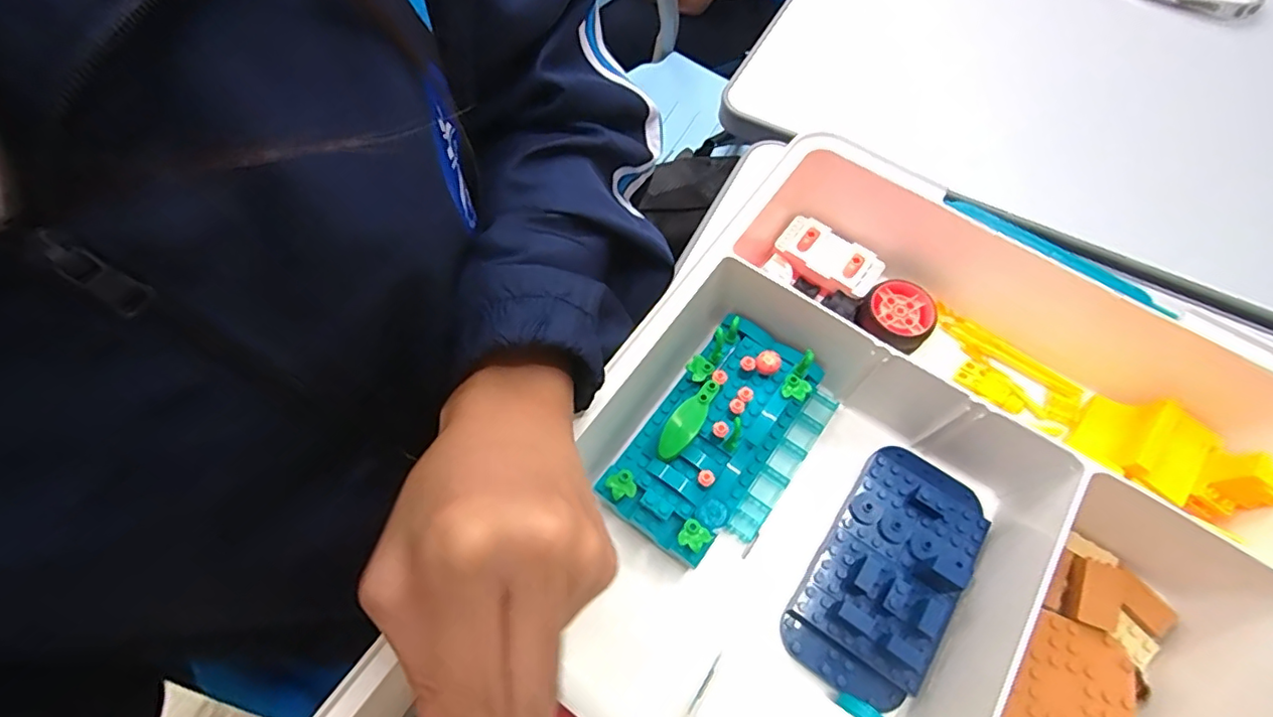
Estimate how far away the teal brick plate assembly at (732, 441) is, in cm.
30.9
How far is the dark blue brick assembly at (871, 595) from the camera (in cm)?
28.8
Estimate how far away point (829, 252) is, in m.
0.356
